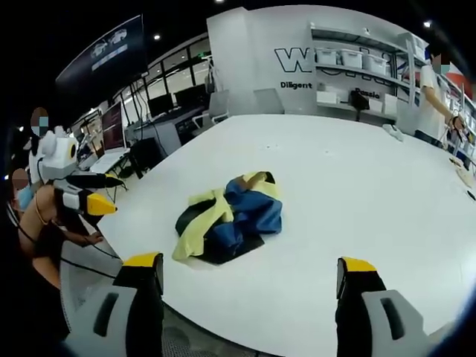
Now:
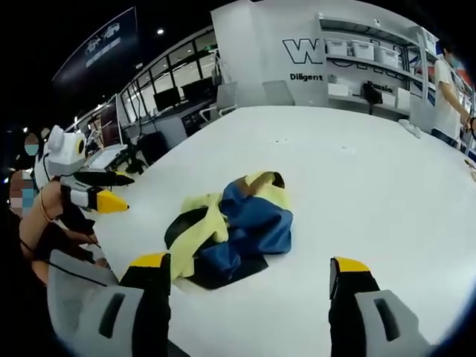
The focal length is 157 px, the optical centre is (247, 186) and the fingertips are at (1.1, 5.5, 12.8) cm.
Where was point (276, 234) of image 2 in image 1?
[269, 217]
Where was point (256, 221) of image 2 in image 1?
[254, 206]
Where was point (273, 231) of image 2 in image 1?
[267, 215]
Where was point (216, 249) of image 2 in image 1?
[224, 228]
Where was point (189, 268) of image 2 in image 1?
[199, 247]
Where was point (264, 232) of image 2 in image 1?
[260, 215]
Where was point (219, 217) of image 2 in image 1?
[226, 204]
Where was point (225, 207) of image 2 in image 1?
[229, 198]
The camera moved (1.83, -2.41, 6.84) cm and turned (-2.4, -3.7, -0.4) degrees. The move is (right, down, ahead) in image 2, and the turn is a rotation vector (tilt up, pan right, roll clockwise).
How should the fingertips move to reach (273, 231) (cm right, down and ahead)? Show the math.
Match in image 1: (267, 215)
Lens distortion: too large to triangulate
Depth ≈ 20.9 cm
Right of the camera ≈ 3.6 cm
Down from the camera ≈ 6.2 cm
Offset = (right, down, depth) − fingertips = (3.6, 6.2, 20.9) − (1.1, 5.5, 12.8) = (2.5, 0.7, 8.1) cm
Would the fingertips close on that exact spot? no
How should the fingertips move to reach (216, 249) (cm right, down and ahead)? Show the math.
Match in image 1: (224, 228)
Lens distortion: too large to triangulate
Depth ≈ 19.1 cm
Right of the camera ≈ -4.0 cm
Down from the camera ≈ 8.2 cm
Offset = (right, down, depth) − fingertips = (-4.0, 8.2, 19.1) − (1.1, 5.5, 12.8) = (-5.1, 2.7, 6.3) cm
Would the fingertips close on that exact spot? no
